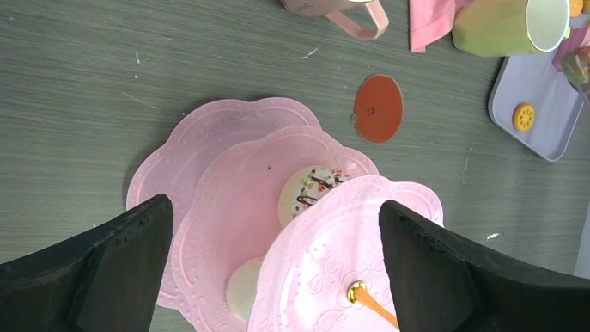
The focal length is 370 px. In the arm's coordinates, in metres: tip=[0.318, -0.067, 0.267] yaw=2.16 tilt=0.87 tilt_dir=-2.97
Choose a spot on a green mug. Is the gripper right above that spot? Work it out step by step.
Green mug: pixel (513, 22)
Where the gripper would land: (170, 157)
Error right in the picture: about 0.368 m
Error up in the picture: about 0.149 m
Picture right, in the arm's axes = (cos(yaw), sin(yaw)) = (cos(2.16), sin(2.16)) = (-0.556, 0.831)
Picture up, in the arm's axes = (-sin(yaw), cos(yaw)) = (-0.831, -0.556)
Move = error right * picture right + error up * picture up = 0.368 * (-0.556, 0.831) + 0.149 * (-0.831, -0.556) = (-0.328, 0.223) m
New position = tip + move = (0.318, -0.067) + (-0.328, 0.223) = (-0.010, 0.156) m
Length of the move = sqrt((-0.328)^2 + 0.223^2) = 0.397 m
Lined up (within 0.02 m)? 0.397 >= 0.02, so no
